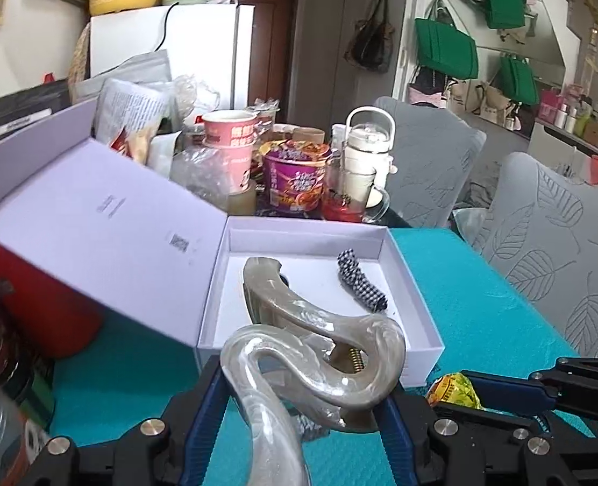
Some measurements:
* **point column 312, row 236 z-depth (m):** 0.452
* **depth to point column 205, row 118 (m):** 0.487
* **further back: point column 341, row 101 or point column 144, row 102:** point column 341, row 101
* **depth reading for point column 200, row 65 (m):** 0.888
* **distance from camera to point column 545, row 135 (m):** 1.297
